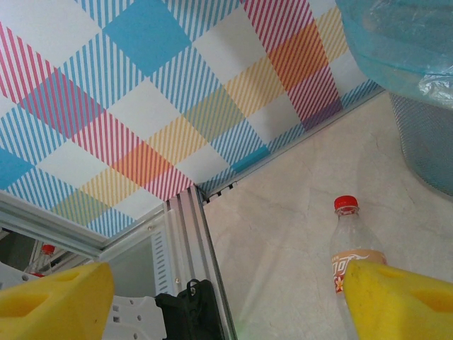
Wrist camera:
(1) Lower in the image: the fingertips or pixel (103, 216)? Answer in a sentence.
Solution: In the image, the fingertips appear lower than pixel (103, 216).
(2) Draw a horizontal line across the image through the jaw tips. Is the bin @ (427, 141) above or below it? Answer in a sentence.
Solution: The bin @ (427, 141) appears above the jaw tips in the image.
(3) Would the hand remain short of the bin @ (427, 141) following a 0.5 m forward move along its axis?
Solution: No
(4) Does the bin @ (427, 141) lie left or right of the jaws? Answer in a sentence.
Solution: In the photo, the bin @ (427, 141) is found to the right of the gripper.
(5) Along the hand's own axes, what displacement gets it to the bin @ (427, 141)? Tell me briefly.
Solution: Move 0.220 m right, 0.031 m down and 0.216 m forward.
